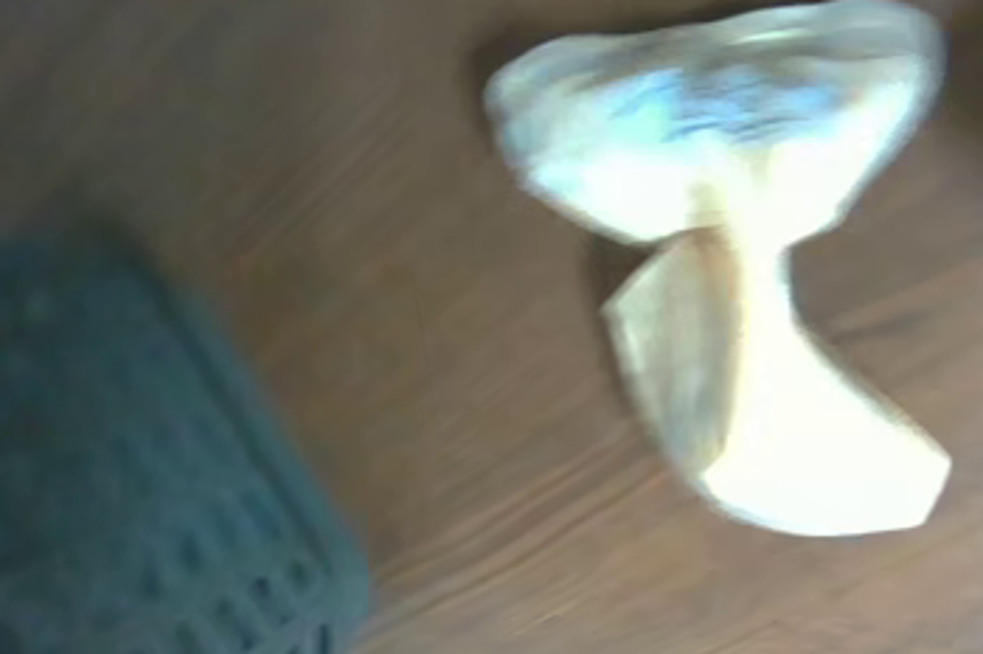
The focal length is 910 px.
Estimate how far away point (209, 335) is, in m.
0.416
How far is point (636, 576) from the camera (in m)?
0.377
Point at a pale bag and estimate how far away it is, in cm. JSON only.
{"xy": [700, 136], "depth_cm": 26.1}
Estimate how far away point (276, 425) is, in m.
0.418
